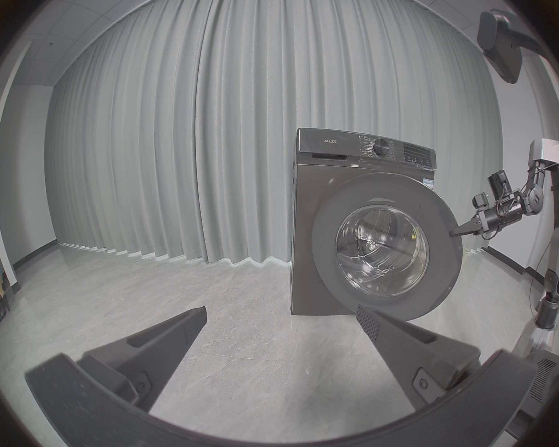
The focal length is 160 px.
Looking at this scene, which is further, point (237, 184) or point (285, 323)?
point (237, 184)

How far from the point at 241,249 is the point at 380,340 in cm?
121.8

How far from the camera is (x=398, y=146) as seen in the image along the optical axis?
0.473 meters

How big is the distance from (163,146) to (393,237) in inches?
59.78

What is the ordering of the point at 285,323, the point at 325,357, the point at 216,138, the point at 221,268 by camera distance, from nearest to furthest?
the point at 325,357 < the point at 285,323 < the point at 216,138 < the point at 221,268

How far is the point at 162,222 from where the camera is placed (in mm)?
1087

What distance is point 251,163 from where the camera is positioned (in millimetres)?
1000

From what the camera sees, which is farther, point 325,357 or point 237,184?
point 237,184

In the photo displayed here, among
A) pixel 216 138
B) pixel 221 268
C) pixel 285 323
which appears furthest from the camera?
pixel 221 268

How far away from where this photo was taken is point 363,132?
2.984ft

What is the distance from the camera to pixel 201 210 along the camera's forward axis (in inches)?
41.72

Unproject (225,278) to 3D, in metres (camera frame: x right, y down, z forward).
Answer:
(-0.378, 0.382, 1.045)

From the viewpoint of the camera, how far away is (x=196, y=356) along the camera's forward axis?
19.61 inches

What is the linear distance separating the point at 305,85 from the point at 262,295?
1.352m

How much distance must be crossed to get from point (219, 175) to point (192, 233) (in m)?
0.495

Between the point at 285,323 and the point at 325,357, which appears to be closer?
the point at 325,357

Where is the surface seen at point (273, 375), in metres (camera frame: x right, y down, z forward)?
(-0.022, 0.573, 0.455)

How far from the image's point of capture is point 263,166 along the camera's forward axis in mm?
1038

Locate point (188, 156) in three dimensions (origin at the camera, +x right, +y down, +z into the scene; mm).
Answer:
(-622, -466, 959)

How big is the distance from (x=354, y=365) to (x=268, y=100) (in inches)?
58.86

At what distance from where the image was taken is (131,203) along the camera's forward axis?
3.471 feet

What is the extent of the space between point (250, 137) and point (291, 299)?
97.3cm

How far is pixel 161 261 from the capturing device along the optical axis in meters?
1.190
